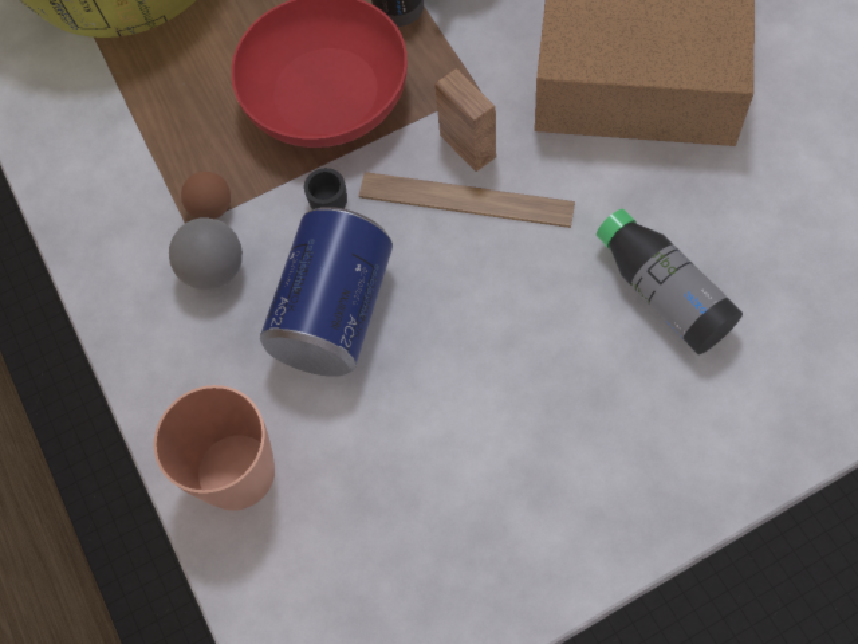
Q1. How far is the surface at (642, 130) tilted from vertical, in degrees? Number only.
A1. 0

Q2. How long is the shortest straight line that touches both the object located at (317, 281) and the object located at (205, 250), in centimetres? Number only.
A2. 4.1

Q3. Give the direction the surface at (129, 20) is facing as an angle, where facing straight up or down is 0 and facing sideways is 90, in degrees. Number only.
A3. 74

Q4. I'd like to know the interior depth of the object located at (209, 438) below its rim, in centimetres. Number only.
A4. 7.8

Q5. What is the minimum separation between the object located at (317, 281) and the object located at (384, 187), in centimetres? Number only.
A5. 4.9

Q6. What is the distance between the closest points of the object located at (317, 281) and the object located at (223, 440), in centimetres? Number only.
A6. 5.1

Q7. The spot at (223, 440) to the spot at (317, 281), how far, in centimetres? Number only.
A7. 14.2

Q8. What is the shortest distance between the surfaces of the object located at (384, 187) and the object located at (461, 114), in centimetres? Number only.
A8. 1.6

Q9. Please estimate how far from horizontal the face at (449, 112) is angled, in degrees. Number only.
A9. 90

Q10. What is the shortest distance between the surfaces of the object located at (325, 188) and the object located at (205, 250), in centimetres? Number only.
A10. 6.5

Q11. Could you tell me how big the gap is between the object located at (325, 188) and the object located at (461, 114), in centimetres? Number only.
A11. 9.3

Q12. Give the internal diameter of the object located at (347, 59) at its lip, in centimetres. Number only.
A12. 14.3

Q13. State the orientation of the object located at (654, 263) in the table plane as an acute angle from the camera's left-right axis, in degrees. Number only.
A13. 52

